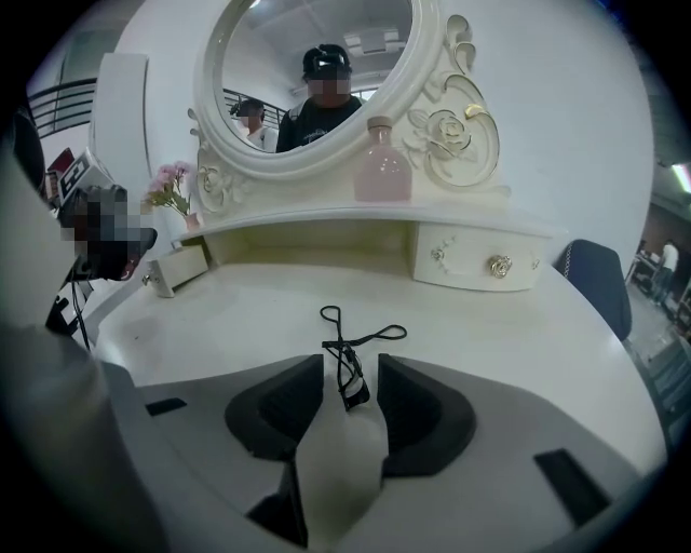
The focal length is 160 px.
Prompt: How far does the camera sit from the spot at pixel x=340, y=306 (metres)? Round it.
Response: 0.18

Prompt: What distance separates the spot at pixel x=407, y=140 from the spot at pixel x=340, y=306 (metres)? Round it.
Response: 0.24

Prompt: How much is the distance from the spot at pixel x=303, y=385 to the spot at pixel x=394, y=367 (metres)? Round it.
Response: 0.05

Prompt: If I drew a straight line from the spot at pixel x=203, y=273 to the spot at pixel x=255, y=307, how long would it be (metres)? Round it.
Response: 0.23

Prompt: which one is more distant the spot at pixel x=270, y=165 or the spot at pixel x=255, y=307
Response: spot at pixel x=270, y=165

Prompt: Which of the spot at pixel x=407, y=140 or the spot at pixel x=303, y=385 is the shorter distance from the camera?
Response: spot at pixel x=303, y=385

